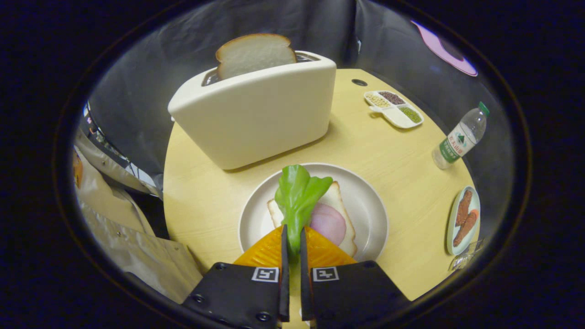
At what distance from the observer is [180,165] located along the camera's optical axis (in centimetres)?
26.4

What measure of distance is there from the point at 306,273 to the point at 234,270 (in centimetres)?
4.1

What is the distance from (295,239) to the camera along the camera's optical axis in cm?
11.4

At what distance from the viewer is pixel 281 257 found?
0.084 meters

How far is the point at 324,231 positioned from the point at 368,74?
667 mm

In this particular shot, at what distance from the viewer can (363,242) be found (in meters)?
0.168

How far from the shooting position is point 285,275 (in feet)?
0.207

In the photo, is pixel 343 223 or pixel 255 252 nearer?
pixel 255 252

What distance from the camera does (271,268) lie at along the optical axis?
0.066 meters

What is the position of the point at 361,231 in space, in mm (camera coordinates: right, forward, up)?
(90, 176, -97)

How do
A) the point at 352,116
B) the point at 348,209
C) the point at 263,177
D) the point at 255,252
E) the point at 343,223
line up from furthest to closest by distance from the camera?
the point at 352,116, the point at 263,177, the point at 348,209, the point at 343,223, the point at 255,252

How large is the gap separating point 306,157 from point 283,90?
0.139m

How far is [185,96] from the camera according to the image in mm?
104

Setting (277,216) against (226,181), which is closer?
(277,216)

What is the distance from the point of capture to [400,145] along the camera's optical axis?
0.252m

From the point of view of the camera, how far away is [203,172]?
24.9 cm

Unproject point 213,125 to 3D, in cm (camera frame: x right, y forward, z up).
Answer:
(-9.1, 14.1, 5.7)

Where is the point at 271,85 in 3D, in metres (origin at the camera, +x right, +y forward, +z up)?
(-0.024, 0.125, 0.097)

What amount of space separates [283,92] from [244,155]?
118 mm

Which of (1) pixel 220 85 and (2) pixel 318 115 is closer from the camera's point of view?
(1) pixel 220 85

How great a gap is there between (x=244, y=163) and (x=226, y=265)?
0.609ft

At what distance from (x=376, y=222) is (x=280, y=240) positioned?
0.455 ft

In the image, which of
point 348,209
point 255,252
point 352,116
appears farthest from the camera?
point 352,116
